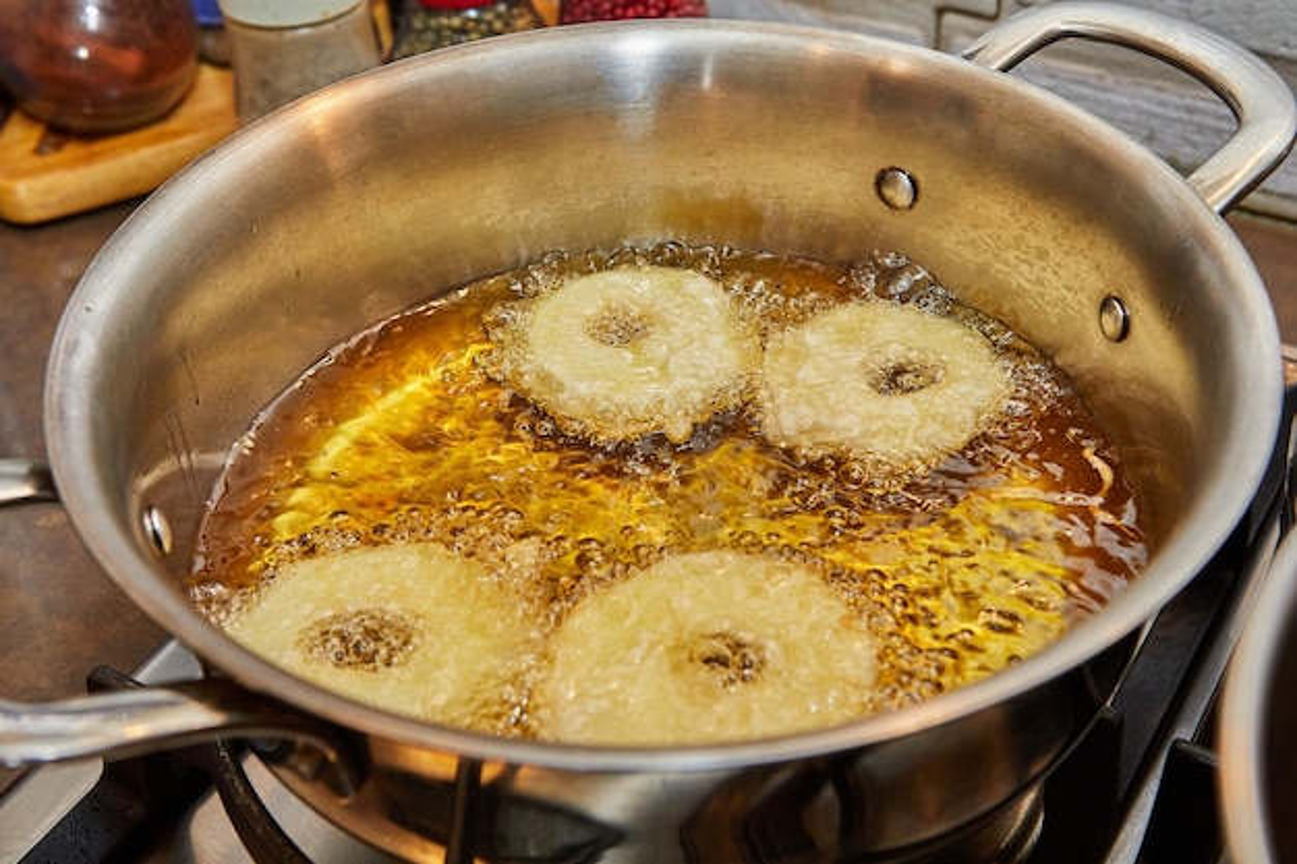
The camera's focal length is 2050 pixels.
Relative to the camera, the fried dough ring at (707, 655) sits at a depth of 50.8 cm.
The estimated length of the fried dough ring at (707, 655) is 8.1 cm.
